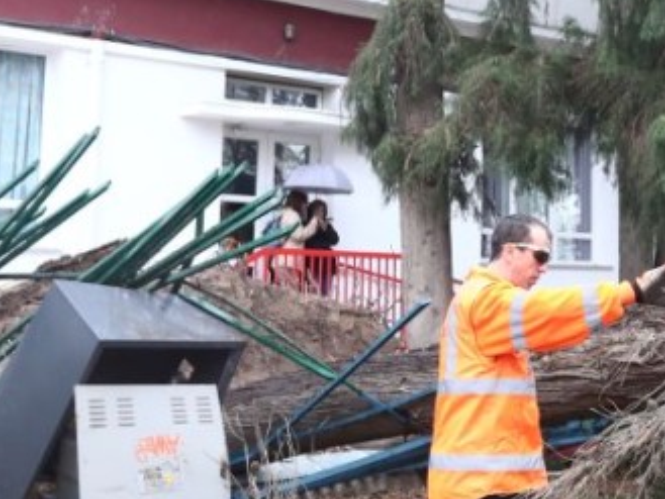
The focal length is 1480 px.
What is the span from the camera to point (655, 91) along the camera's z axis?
905 centimetres

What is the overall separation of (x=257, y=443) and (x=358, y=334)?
3.21 metres

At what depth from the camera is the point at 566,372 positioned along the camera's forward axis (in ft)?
18.6

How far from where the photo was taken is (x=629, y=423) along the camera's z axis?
4489mm

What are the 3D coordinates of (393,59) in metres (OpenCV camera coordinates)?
(0.39, -1.24, 9.75)

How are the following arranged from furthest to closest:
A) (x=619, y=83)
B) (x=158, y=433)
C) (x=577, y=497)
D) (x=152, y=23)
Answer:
(x=152, y=23), (x=619, y=83), (x=158, y=433), (x=577, y=497)

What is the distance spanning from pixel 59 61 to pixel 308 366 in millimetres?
6087

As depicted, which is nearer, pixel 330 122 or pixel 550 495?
pixel 550 495

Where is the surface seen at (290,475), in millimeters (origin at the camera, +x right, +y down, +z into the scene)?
(-168, 980, 6667)

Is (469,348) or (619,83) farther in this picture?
(619,83)

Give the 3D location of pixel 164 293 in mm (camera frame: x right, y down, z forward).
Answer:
(-684, 181, 6494)

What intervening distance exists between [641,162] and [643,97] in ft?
1.64

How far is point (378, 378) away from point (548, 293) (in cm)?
238

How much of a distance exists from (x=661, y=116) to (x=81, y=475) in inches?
173

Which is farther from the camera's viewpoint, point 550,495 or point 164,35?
point 164,35

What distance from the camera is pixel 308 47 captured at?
13279 millimetres

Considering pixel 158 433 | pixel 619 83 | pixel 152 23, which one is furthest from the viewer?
pixel 152 23

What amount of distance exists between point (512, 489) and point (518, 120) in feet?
16.6

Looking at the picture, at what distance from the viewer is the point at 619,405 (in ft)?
18.3

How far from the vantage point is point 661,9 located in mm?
8868

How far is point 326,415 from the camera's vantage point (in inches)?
267

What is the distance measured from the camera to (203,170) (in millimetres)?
12471

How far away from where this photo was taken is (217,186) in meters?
6.16
